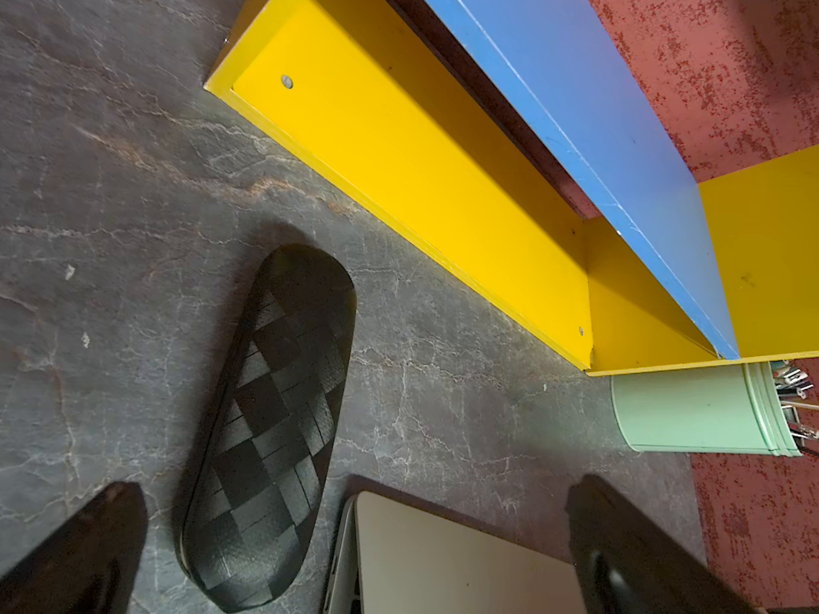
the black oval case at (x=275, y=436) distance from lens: 20.0 centimetres
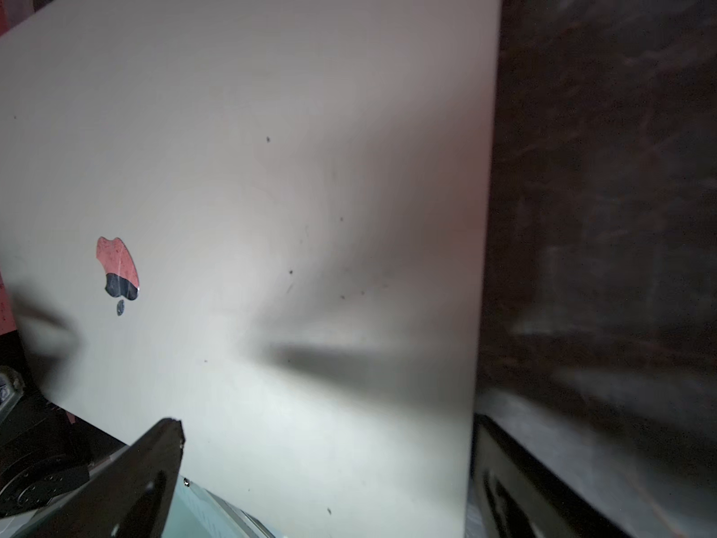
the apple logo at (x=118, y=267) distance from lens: 14.3 centimetres
